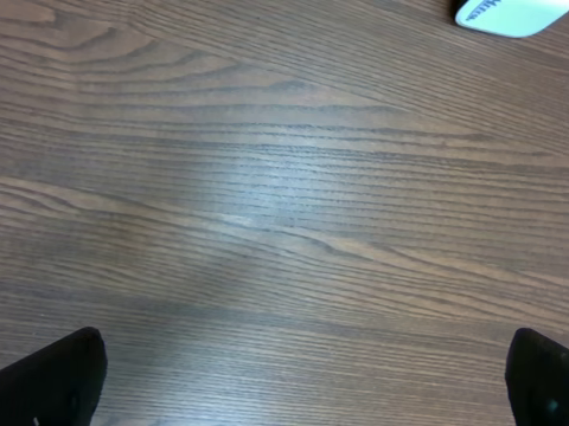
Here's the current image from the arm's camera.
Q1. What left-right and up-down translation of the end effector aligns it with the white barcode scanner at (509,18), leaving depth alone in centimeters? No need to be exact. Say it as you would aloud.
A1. Right eighteen centimetres and up eight centimetres

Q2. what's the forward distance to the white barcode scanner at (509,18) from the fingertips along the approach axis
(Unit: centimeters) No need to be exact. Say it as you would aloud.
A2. Thirty centimetres

